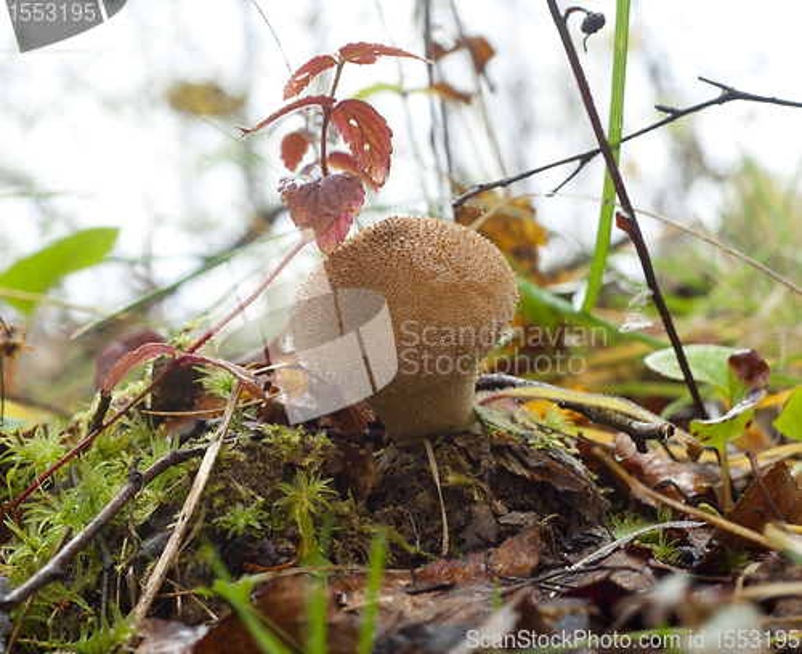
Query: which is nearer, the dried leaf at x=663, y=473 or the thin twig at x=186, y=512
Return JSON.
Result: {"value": "thin twig"}
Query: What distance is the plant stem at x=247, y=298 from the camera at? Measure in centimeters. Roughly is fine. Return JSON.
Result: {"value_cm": 17}
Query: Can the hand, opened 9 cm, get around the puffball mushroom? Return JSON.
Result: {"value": true}
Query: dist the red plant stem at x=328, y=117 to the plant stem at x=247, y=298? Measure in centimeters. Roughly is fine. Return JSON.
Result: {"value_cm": 5}
